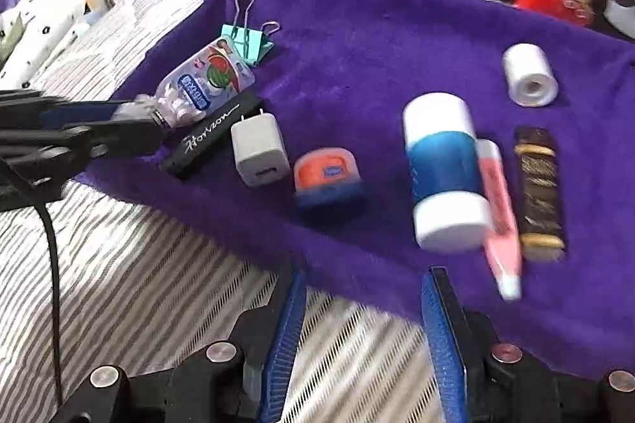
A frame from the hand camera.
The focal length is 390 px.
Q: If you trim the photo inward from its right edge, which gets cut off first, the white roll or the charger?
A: the white roll
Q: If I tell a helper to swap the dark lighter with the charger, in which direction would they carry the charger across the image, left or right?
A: right
